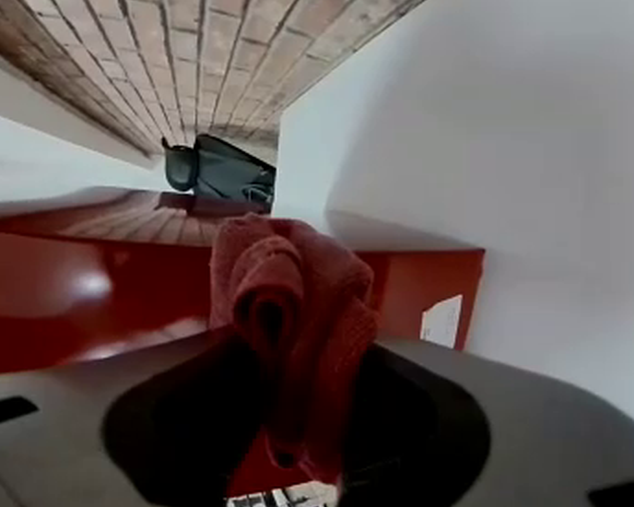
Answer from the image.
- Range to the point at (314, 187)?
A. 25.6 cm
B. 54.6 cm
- B
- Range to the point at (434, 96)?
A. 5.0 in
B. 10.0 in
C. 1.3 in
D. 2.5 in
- B
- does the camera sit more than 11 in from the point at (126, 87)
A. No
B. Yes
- B
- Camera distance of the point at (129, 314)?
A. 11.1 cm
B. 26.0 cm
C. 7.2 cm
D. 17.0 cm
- A
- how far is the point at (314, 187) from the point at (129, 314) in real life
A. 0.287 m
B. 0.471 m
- B
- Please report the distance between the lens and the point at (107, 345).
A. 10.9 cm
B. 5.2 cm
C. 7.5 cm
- A
